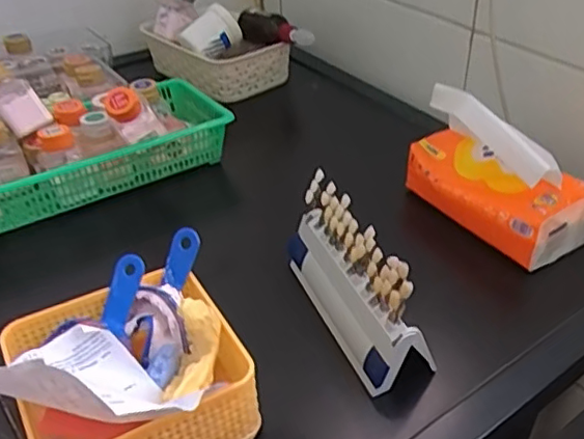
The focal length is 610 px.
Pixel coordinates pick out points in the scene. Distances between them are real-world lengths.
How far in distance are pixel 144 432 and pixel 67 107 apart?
18.86 inches

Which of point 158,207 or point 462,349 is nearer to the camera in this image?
point 462,349

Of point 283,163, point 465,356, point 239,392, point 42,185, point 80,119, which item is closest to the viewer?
point 239,392

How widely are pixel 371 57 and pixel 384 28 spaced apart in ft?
0.193

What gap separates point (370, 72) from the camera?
1.254m

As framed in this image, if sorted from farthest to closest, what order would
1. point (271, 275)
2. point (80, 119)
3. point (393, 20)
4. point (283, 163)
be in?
point (393, 20)
point (283, 163)
point (80, 119)
point (271, 275)

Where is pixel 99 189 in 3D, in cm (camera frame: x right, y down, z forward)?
(-20.5, -3.0, 69.3)

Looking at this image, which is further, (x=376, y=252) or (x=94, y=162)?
(x=94, y=162)

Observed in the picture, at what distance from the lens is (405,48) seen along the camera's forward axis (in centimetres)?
124.9

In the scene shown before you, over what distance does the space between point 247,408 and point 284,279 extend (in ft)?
0.644

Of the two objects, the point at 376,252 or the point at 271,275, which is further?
the point at 271,275

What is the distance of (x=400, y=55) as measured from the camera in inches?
49.56

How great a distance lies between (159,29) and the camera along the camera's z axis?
98.8 centimetres

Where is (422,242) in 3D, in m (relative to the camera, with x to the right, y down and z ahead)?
(0.143, 0.025, 0.658)

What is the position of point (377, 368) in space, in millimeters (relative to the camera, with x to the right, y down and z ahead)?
(63, 110, 439)

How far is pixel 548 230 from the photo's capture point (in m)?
0.526

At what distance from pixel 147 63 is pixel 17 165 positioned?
0.428 m

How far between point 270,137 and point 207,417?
585 mm

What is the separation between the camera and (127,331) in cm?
44.9

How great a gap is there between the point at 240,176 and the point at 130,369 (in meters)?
0.494

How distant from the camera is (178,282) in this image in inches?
18.62

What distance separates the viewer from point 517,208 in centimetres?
54.5

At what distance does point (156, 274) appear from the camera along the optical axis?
472mm
